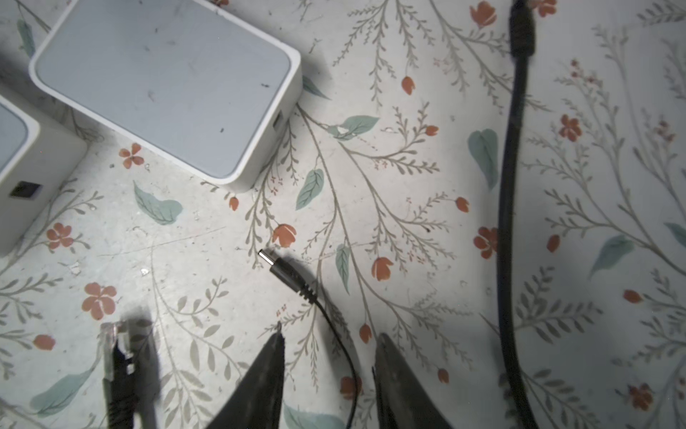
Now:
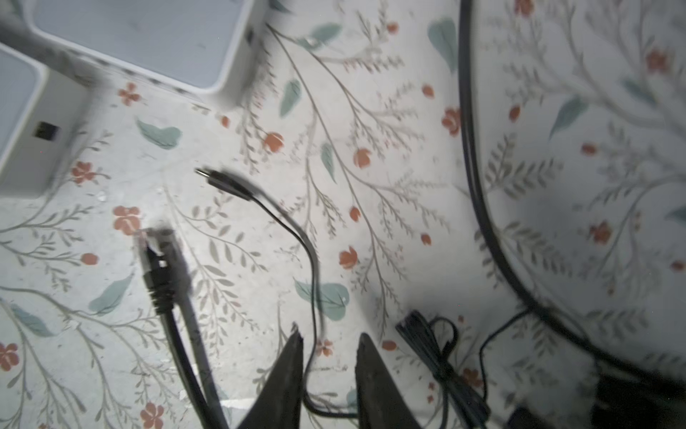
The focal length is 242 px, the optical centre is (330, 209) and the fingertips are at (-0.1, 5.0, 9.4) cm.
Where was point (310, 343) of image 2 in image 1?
out of view
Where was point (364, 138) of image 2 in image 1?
[387, 246]
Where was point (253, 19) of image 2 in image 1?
[283, 105]
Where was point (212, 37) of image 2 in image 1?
[236, 122]
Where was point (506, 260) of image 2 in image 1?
[533, 415]
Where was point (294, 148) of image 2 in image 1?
[307, 246]
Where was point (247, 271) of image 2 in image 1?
[230, 385]
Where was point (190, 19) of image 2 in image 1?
[215, 99]
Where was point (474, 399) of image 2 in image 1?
out of view
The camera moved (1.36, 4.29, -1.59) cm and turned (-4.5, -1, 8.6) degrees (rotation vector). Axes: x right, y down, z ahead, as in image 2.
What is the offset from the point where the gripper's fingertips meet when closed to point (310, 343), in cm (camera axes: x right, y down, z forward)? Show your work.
Same point in image 1: out of view, so can't triangulate
Depth ≈ 13.9 cm
Right of the camera ≈ -1.2 cm
Down from the camera ≈ 7.2 cm
Offset = (right, down, depth) - fingertips = (-1.2, 7.2, 13.9) - (-0.1, 5.0, 9.4) = (-1.1, 2.2, 4.5) cm
If I closed now, would that point be between the fingertips? no
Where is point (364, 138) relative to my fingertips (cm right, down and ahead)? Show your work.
Same point in image 1: (387, 246)
Lens distortion: small, but non-square pixels can throw off triangulation
Depth ≈ 14.4 cm
Right of the camera ≈ 2.0 cm
Down from the camera ≈ -3.9 cm
Offset = (right, down, depth) - fingertips = (2.0, -3.9, 14.4) - (-0.1, 5.0, 9.4) = (2.1, -8.9, 5.0) cm
If I closed now, would that point be between the fingertips? no
